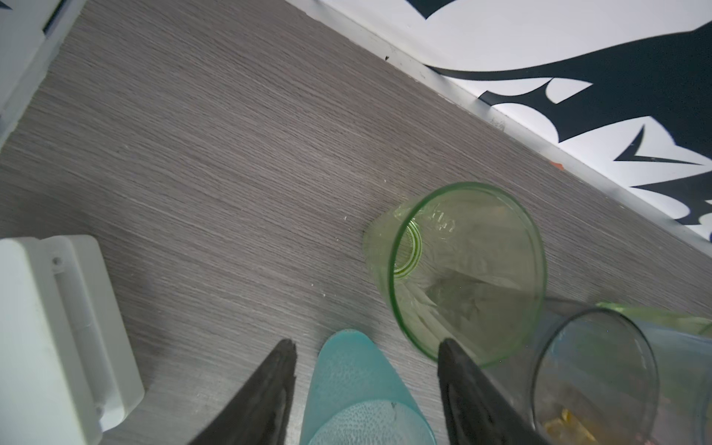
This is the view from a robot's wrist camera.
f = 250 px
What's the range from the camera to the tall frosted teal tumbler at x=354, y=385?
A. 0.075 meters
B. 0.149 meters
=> B
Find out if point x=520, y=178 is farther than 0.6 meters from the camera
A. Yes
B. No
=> B
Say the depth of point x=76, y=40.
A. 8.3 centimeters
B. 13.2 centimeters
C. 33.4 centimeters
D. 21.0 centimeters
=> D
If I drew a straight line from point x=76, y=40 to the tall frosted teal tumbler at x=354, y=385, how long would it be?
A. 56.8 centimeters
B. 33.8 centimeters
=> B
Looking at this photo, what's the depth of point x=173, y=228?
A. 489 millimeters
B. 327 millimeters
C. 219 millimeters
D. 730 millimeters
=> C
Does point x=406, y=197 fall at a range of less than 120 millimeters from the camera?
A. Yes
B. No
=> B
